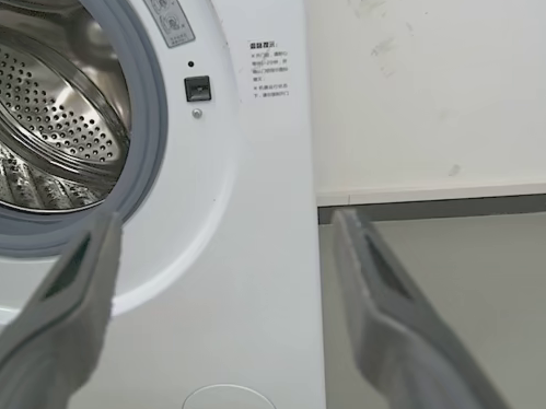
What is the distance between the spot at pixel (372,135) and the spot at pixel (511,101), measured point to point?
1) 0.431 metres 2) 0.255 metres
2
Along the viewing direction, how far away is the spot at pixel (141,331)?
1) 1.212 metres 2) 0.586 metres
2
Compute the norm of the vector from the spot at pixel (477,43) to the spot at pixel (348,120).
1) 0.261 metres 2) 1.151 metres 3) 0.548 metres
1
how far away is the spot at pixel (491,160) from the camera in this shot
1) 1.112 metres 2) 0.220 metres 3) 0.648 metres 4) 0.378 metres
1
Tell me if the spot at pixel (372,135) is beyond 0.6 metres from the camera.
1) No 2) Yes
2
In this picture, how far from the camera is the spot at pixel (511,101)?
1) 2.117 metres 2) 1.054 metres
2
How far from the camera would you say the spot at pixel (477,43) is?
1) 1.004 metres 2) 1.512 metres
1
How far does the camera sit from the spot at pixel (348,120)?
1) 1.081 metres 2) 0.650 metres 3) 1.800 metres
1
